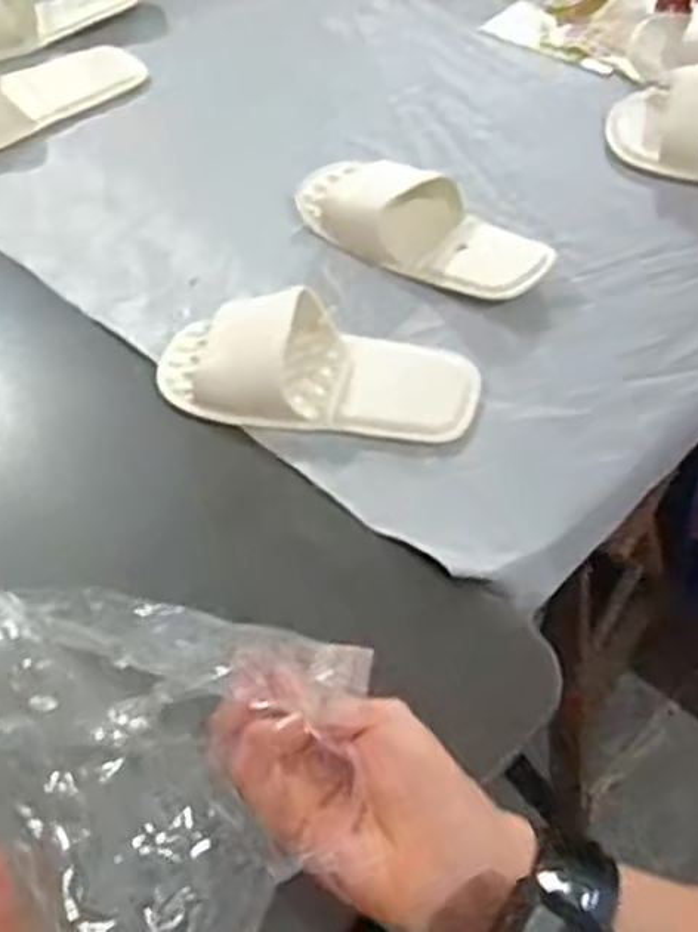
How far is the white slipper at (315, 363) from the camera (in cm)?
70.6
